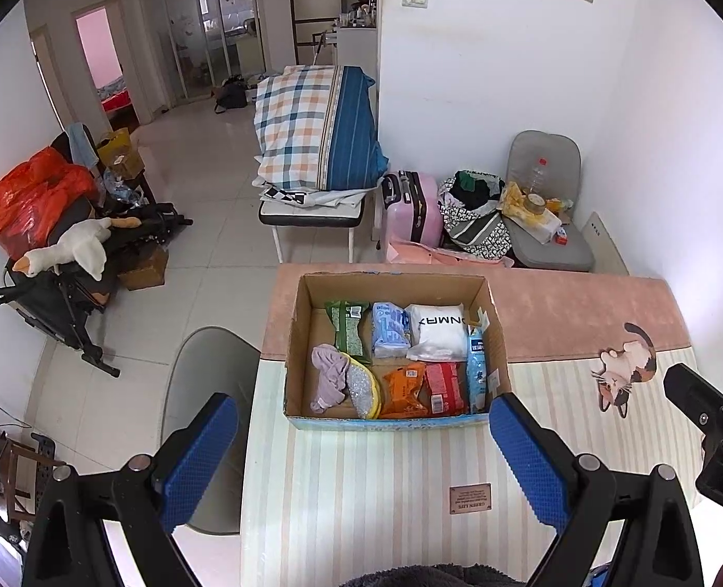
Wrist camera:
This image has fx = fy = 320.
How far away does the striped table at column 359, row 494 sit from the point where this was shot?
0.442 metres.
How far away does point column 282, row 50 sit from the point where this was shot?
2.732 metres.
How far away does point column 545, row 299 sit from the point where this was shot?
0.658 metres.
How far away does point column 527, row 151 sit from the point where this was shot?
1.134 metres.
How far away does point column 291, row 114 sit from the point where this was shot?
1.105 metres.
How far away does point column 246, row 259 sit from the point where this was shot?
1.648 metres.
